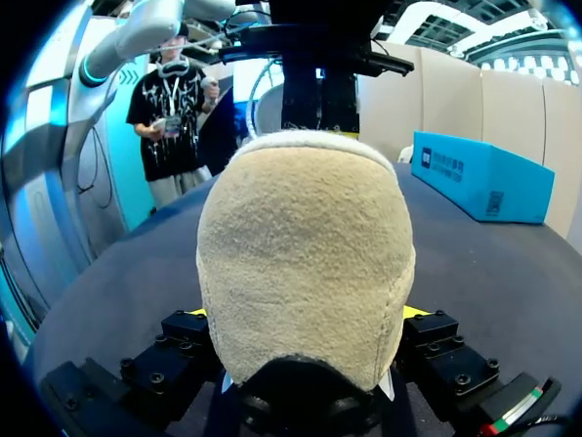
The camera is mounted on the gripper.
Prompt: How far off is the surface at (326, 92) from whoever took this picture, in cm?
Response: It's 10.8 cm away.

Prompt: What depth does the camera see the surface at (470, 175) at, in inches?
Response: Roughly 10.7 in.

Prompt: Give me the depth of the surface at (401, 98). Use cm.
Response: 147.5 cm or so.

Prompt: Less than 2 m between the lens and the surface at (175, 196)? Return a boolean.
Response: true

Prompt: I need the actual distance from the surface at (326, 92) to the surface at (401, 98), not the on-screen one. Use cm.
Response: My estimate is 198.9 cm.

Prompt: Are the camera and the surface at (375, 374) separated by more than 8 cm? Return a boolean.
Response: false

